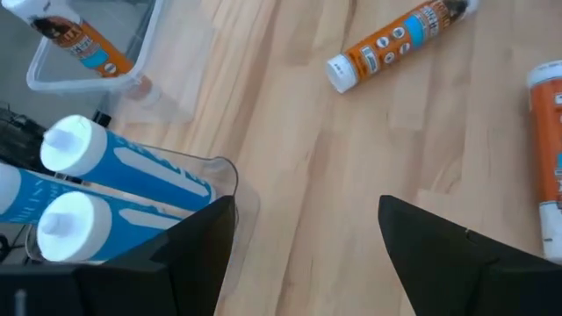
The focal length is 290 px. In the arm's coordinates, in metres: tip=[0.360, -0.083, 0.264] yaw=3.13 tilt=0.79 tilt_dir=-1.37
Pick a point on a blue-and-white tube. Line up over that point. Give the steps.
Blue-and-white tube: pixel (30, 189)
Spot straight below the gripper: (338, 262)
Error right in the picture ≈ -0.254 m
Error up in the picture ≈ 0.050 m
Picture right, in the arm's axes = (cos(yaw), sin(yaw)) = (cos(3.13), sin(3.13)) = (-1.000, 0.012)
Picture up, in the arm's axes = (-sin(yaw), cos(yaw)) = (-0.012, -1.000)
Move = error right * picture right + error up * picture up = -0.254 * (-1.000, 0.012) + 0.050 * (-0.012, -1.000) = (0.253, -0.053) m
New position = tip + move = (0.360, -0.083) + (0.253, -0.053) = (0.613, -0.136) m
Length of the move = sqrt(0.253^2 + (-0.053)^2) = 0.258 m
Lined up already (within 0.02 m)? 0.258 >= 0.02, so no
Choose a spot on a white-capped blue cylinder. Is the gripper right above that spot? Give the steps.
White-capped blue cylinder: pixel (89, 154)
Spot straight below the gripper: (338, 262)
Error right in the picture ≈ -0.175 m
Error up in the picture ≈ 0.065 m
Picture right, in the arm's axes = (cos(yaw), sin(yaw)) = (cos(3.13), sin(3.13)) = (-1.000, 0.012)
Picture up, in the arm's axes = (-sin(yaw), cos(yaw)) = (-0.012, -1.000)
Move = error right * picture right + error up * picture up = -0.175 * (-1.000, 0.012) + 0.065 * (-0.012, -1.000) = (0.174, -0.067) m
New position = tip + move = (0.360, -0.083) + (0.174, -0.067) = (0.534, -0.150) m
Length of the move = sqrt(0.174^2 + (-0.067)^2) = 0.186 m
Lined up (within 0.02 m)? 0.186 >= 0.02, so no
